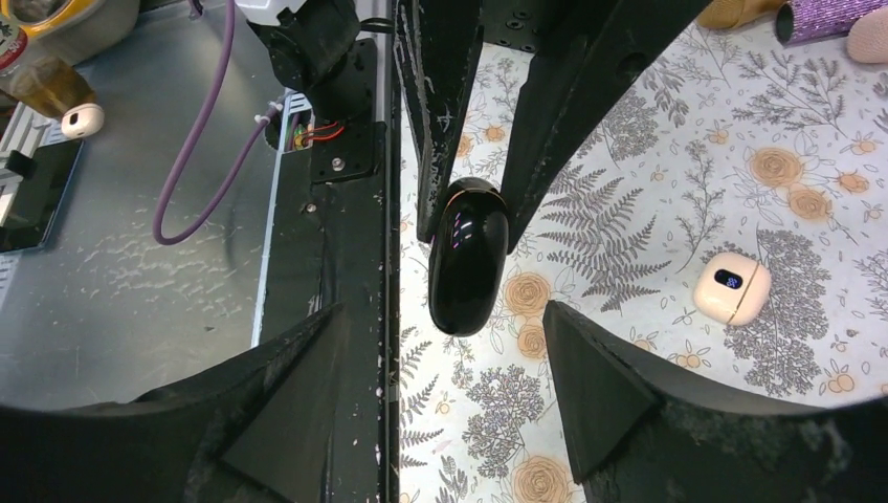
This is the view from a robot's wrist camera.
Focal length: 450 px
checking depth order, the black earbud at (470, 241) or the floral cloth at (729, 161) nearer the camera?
The black earbud.
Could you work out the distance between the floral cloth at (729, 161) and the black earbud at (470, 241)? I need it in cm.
36 cm.
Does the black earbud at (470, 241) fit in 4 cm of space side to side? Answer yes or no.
Yes.
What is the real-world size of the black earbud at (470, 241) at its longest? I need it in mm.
53 mm.
